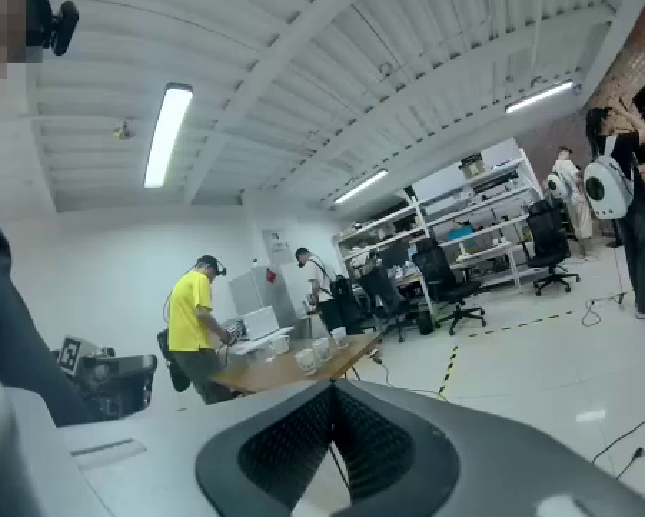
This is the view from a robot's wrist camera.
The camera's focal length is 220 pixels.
**point column 381, row 364 further than 3 ft from cam
True or false?**
true

**Who's closer to the camera, point column 421, row 96 or point column 465, row 116? Tell me briefly.**
Closer: point column 421, row 96

**Point column 232, row 196 further away than point column 155, row 188? True or false?**
true

**In this picture, how far from the camera is point column 359, row 204? Tell me briefly.**
Maybe 15.2 ft.

**So how far is point column 155, row 188 from point column 262, row 135? Tell me briefly.**
Roughly 4.9 ft in a straight line.

**How far does point column 262, row 135 lie from the point of view of this shot? Tell me briefly.**
It's roughly 7.6 ft from the lens.

